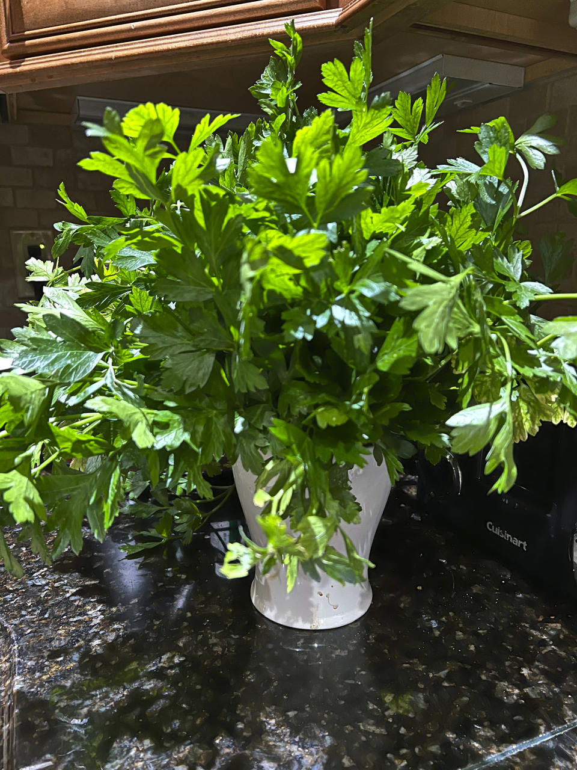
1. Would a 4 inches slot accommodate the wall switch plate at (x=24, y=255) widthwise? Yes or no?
yes
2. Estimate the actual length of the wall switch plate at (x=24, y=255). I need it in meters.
0.130 meters
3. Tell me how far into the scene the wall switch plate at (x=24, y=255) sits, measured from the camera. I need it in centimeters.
139.3 centimeters
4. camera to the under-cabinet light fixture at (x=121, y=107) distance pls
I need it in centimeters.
108.6 centimeters
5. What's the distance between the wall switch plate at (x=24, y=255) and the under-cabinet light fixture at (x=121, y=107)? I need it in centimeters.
42.6 centimeters
